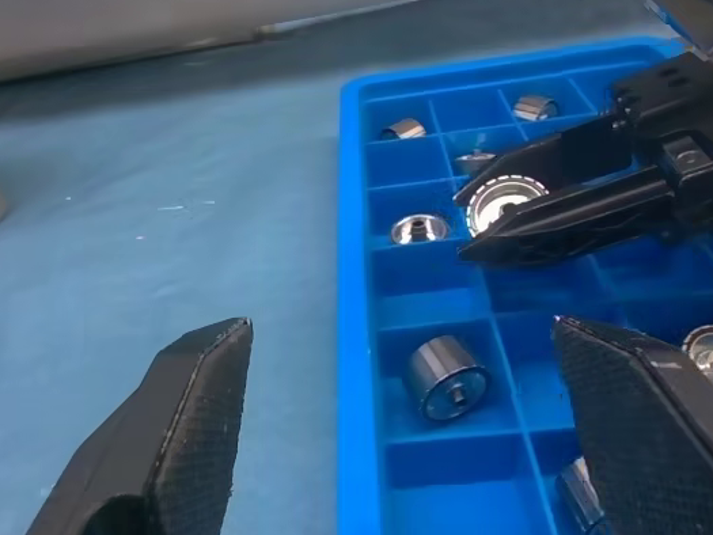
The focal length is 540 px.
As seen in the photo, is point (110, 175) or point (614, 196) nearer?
point (614, 196)

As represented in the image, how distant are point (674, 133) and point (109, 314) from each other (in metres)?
0.316

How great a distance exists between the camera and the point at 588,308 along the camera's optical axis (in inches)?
9.09

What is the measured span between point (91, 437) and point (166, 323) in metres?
0.266

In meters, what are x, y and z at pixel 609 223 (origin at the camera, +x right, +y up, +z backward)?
(0.090, 0.015, -0.190)

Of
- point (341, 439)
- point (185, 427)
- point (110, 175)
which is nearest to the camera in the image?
point (185, 427)

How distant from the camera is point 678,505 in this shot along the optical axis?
0.066m

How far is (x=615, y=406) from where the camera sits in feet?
0.265

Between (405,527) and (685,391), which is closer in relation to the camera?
(685,391)

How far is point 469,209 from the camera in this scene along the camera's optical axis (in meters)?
0.235

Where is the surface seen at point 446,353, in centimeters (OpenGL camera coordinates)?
(3.7, -3.6, -21.9)

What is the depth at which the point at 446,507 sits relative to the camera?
7.58 inches

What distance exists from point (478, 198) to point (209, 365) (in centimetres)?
18.0

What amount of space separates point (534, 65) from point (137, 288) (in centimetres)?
31.2

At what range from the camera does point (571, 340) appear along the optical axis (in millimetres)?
98

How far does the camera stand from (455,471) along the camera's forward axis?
0.196 m

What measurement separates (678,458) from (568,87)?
361mm

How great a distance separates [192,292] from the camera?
0.337m

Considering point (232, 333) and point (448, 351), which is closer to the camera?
point (232, 333)

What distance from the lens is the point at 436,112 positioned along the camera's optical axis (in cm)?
38.4

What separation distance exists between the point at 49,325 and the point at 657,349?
13.98 inches

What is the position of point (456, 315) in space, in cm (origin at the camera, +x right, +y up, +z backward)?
(5.1, -2.5, -26.9)

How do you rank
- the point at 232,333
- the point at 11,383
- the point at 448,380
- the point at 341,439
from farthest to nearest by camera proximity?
the point at 11,383, the point at 448,380, the point at 341,439, the point at 232,333
